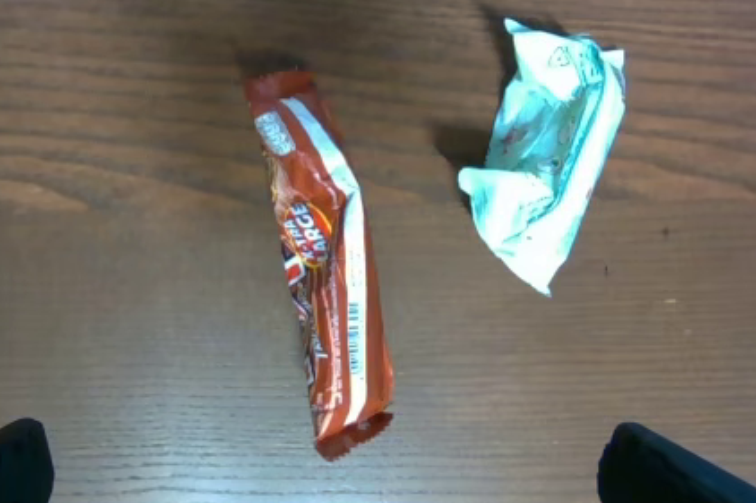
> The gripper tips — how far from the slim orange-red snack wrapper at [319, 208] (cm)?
Approximately 17.1cm
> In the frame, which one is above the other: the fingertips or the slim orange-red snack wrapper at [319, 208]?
The slim orange-red snack wrapper at [319, 208]
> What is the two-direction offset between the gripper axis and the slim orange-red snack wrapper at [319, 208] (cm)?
Left by 0.1cm and down by 2.4cm
